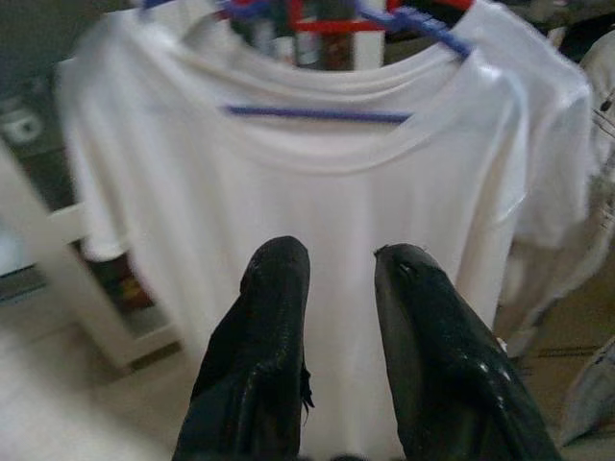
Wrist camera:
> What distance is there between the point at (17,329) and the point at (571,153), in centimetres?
115.7 centimetres
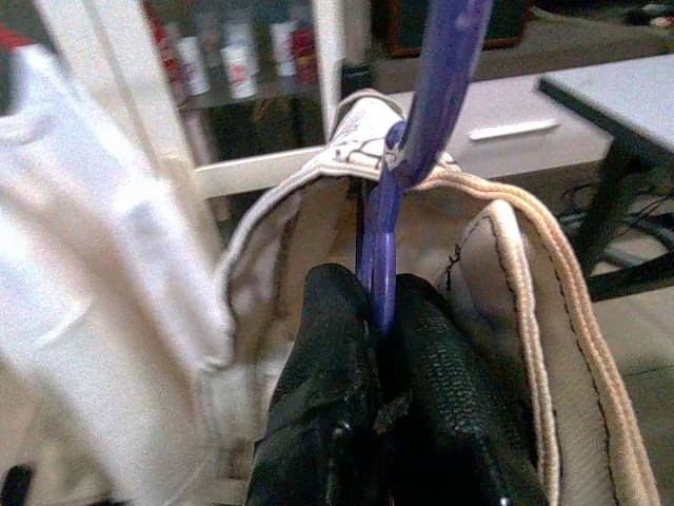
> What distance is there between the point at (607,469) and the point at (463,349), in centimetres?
3.8 centimetres
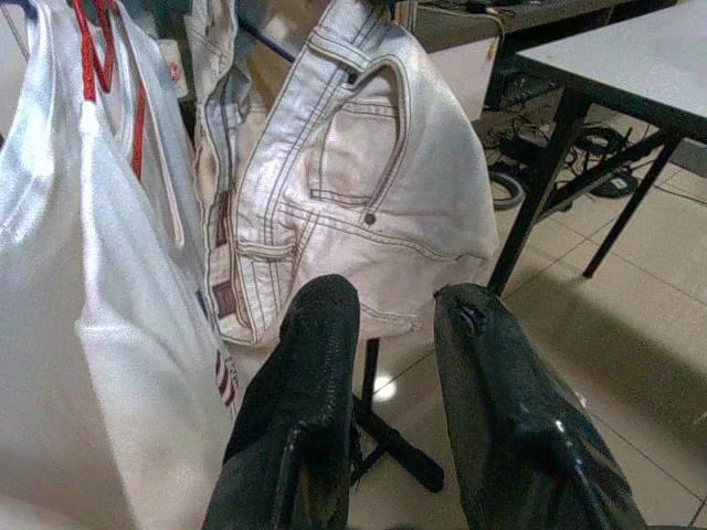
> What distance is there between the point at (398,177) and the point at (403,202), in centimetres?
2.0 centimetres
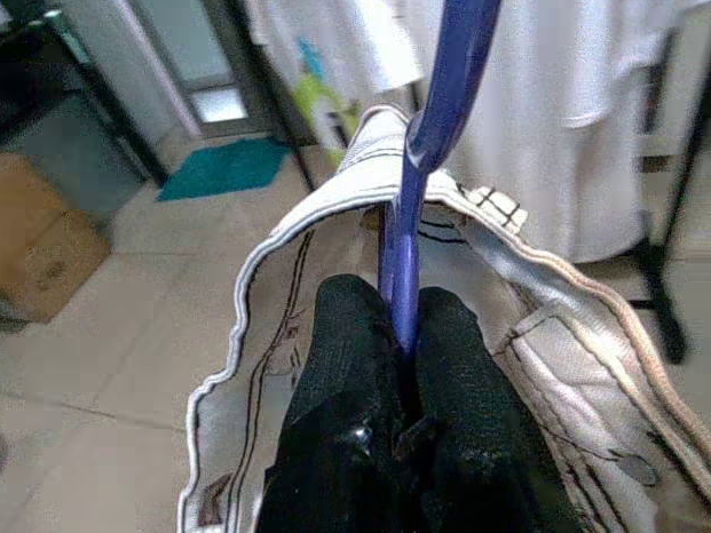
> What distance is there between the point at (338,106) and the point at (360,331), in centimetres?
69.1 centimetres
